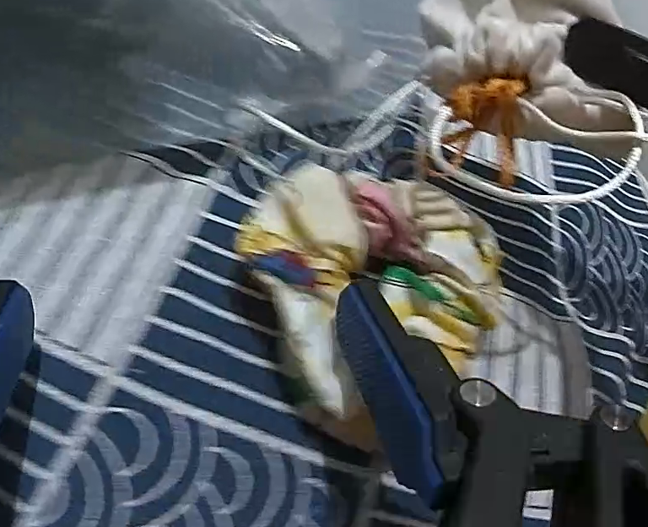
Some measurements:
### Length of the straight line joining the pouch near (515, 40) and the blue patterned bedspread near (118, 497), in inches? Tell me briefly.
Approximately 6.3 inches.

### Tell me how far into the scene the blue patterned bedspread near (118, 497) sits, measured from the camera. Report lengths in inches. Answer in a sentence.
I'd say 4.3 inches.

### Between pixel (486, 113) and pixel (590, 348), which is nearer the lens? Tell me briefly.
pixel (486, 113)

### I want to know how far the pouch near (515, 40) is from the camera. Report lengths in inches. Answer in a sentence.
The depth is 5.4 inches.

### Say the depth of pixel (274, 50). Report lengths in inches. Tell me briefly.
6.2 inches or so.

